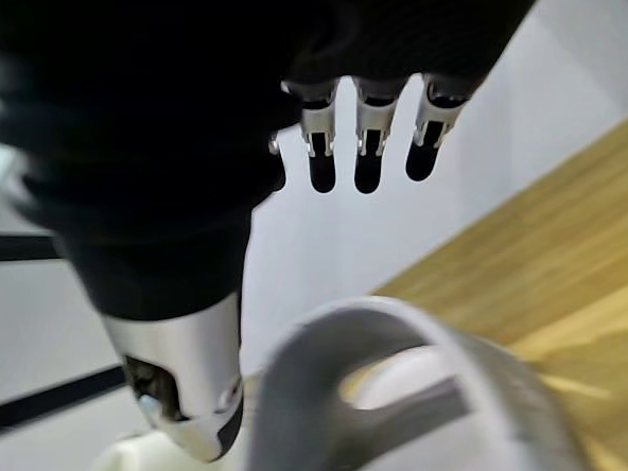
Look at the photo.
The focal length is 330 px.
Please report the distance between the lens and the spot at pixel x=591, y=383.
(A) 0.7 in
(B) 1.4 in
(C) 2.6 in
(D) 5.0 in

(D) 5.0 in

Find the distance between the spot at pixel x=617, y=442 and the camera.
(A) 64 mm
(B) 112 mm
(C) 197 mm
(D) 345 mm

(B) 112 mm

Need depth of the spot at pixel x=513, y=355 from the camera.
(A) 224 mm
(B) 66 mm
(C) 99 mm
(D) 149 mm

(D) 149 mm

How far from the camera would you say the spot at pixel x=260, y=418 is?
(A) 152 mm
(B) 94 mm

(A) 152 mm

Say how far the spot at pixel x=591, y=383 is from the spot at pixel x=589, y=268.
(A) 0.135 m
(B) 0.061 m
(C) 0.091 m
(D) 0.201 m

(B) 0.061 m

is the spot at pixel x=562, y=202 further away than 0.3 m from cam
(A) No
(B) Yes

(A) No

